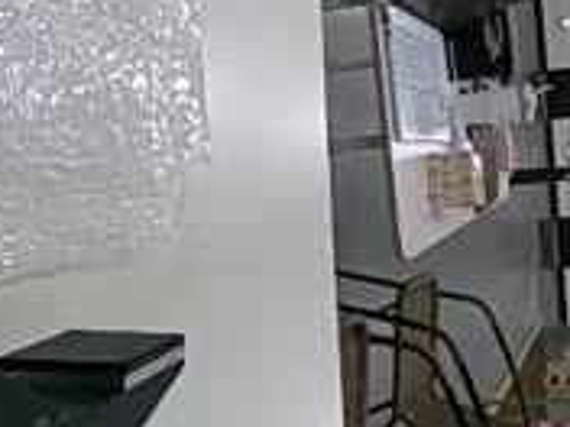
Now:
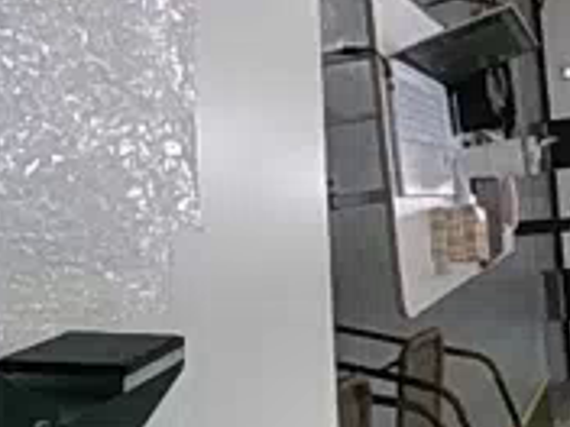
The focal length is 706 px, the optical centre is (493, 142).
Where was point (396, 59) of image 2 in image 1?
[393, 5]
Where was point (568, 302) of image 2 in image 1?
[562, 250]
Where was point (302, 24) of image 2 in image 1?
out of view
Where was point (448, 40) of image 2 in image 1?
out of view
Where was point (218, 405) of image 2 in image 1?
[227, 332]
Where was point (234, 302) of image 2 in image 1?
[240, 236]
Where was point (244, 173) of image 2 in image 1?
[247, 114]
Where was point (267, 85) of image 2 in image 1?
[268, 29]
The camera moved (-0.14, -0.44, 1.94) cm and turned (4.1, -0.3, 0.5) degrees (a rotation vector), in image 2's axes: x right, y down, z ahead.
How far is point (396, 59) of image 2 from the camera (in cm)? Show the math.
In image 1: (393, 5)
Lens distortion: small
Without the rotation = (393, 5) rotated by (-4.1, 0.3, -0.5) degrees = (397, 58)
Shift in x = 397 - 396 = 1 px, too small to triangulate
Depth ≈ 122.0 cm
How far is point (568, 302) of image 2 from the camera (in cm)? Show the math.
In image 1: (562, 250)
Lens distortion: small
Without the rotation = (562, 250) rotated by (-4.1, 0.3, -0.5) degrees = (568, 302)
Shift in x = 568 - 568 = 0 px, too small to triangulate
Depth ≈ 819.5 cm
